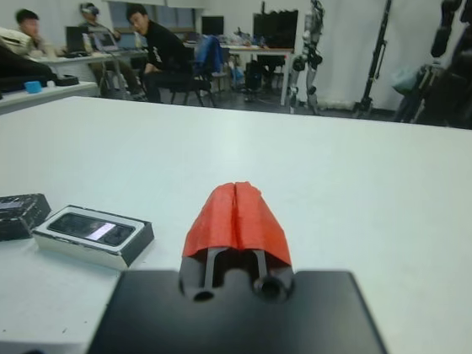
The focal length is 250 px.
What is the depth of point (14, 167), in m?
0.416
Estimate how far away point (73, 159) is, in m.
0.438
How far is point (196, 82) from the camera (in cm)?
320.1
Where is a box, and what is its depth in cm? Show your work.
Position in the image: (93, 236)
Opposite edges: (43, 223), (144, 248)
Span in the image = sqrt((144 - 43)^2 + (248 - 223)^2) = 104 px
Physical span ≈ 10.7 cm
Distance from the camera = focal length * physical span / span in the image = 250 * 10.7 / 104 = 25.7 cm
